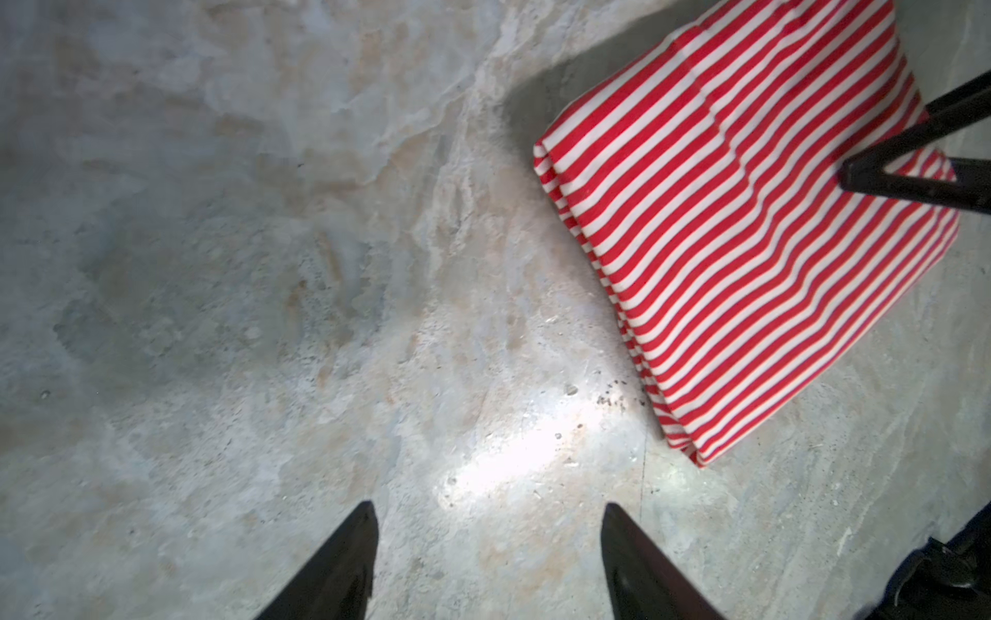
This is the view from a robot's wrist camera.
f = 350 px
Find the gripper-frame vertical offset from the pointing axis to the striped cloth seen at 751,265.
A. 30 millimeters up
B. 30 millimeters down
A.
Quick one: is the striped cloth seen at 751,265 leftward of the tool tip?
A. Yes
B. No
B.
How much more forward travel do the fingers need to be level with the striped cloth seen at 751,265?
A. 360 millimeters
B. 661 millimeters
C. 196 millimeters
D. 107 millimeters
D.
